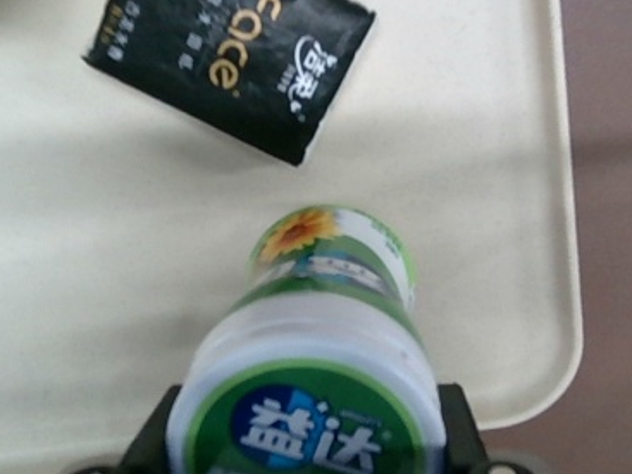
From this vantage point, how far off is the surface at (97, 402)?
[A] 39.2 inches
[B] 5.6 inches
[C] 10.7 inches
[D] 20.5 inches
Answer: [C] 10.7 inches
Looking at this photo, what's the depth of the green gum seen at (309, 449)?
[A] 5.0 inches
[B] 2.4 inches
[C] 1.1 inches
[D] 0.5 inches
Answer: [A] 5.0 inches
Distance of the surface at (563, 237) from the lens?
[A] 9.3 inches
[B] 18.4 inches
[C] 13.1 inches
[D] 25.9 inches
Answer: [A] 9.3 inches
